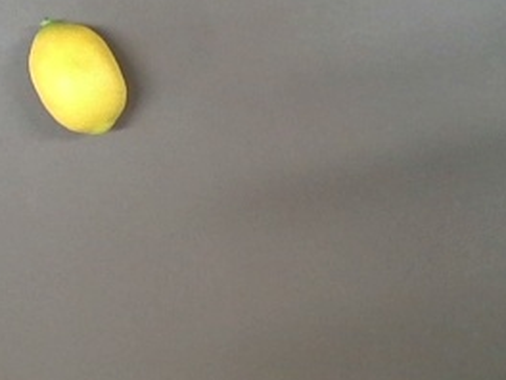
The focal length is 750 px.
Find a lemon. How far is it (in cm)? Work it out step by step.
Pixel: (75, 71)
Opposite edges: (49, 22), (104, 131)
Apparent size = sqrt((104 - 49)^2 + (131 - 22)^2) = 122 px
Physical size: about 9.0 cm
Distance from the camera = focal length * physical size / apparent size = 750 * 9.0 / 122 = 55.3 cm
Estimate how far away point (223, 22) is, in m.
0.579
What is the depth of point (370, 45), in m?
0.581
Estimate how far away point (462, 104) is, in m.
0.586
